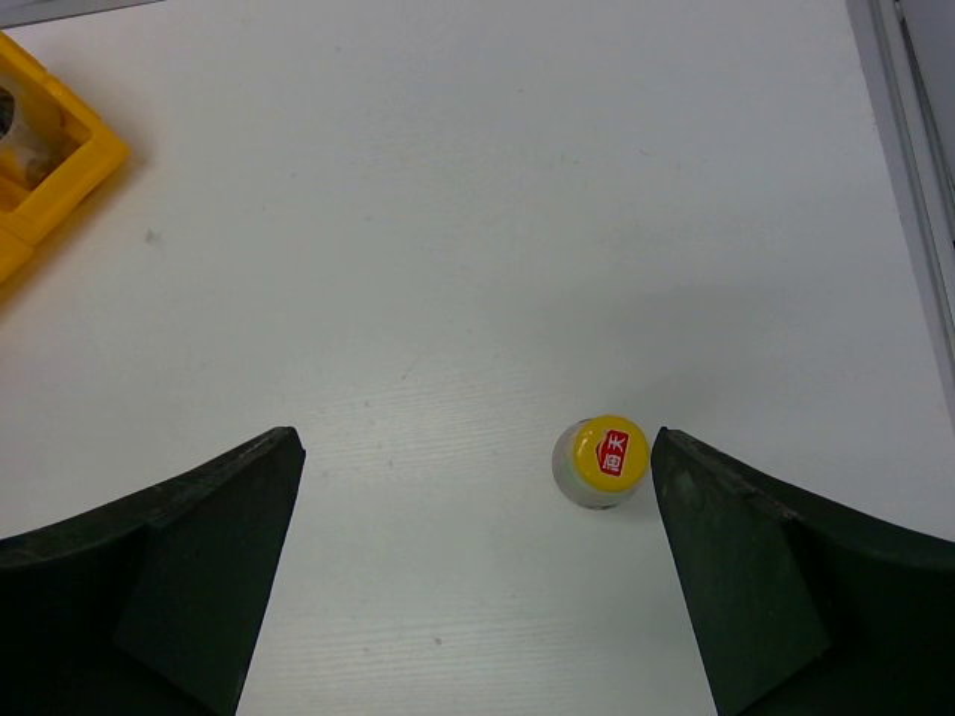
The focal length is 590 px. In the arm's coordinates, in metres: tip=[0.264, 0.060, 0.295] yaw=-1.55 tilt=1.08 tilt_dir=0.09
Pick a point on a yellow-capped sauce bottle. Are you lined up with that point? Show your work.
Yellow-capped sauce bottle: pixel (602, 454)
Going straight down, the gripper lands at: (533, 469)
Gap right in the image ≈ 0.039 m
Gap up in the image ≈ 0.000 m
Image right, in the arm's axes = (cos(yaw), sin(yaw)) = (cos(-1.55), sin(-1.55)) = (0.021, -1.000)
Image up, in the arm's axes = (-sin(yaw), cos(yaw)) = (1.000, 0.021)
Move = gap right × image right + gap up × image up = 0.039 × (0.021, -1.000) + 0.000 × (1.000, 0.021) = (0.001, -0.039) m
Target = tip + move = (0.264, 0.060) + (0.001, -0.039) = (0.265, 0.021) m
Length of the move = √(0.001² + (-0.039)²) = 0.039 m
Lined up (within 0.02 m)? 0.039 ≥ 0.02, so no
